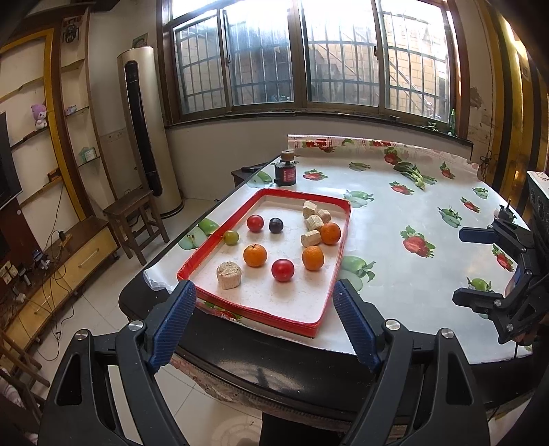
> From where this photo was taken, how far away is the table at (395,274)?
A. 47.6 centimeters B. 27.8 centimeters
B. 27.8 centimeters
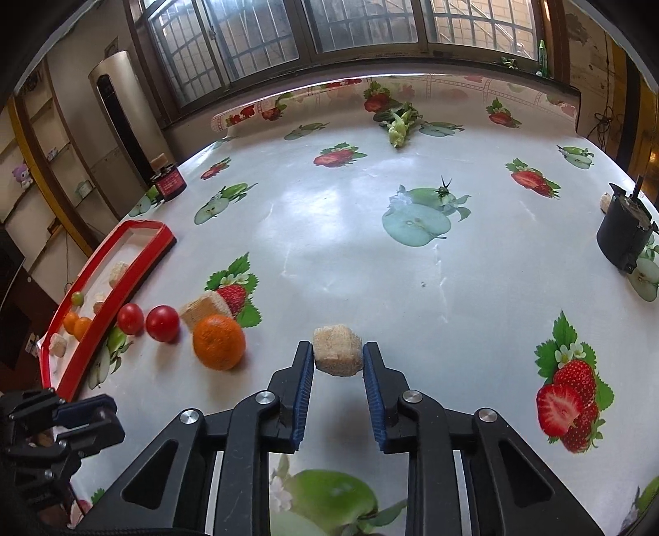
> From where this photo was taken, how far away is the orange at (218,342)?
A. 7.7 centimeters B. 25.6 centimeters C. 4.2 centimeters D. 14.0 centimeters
D. 14.0 centimeters
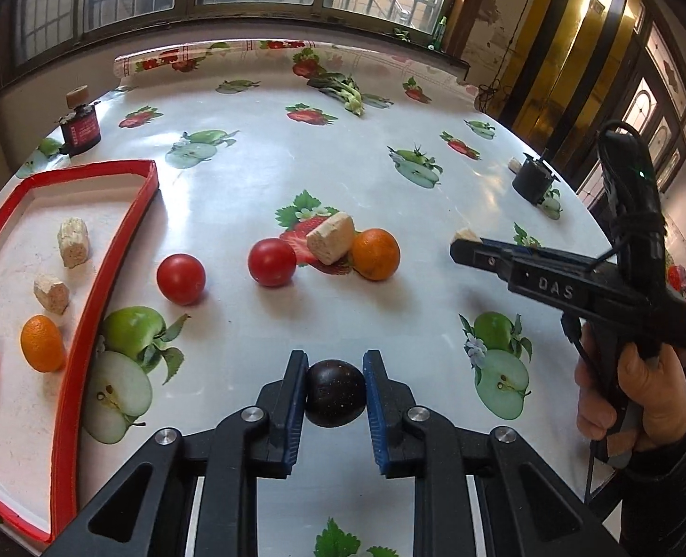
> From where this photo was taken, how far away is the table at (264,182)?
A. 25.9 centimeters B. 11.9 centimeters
A. 25.9 centimeters
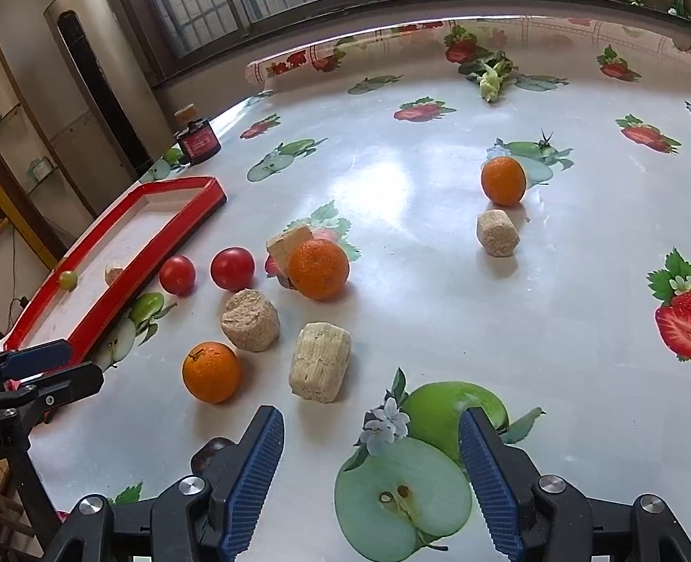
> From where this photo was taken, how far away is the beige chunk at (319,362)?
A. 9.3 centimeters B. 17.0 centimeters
B. 17.0 centimeters
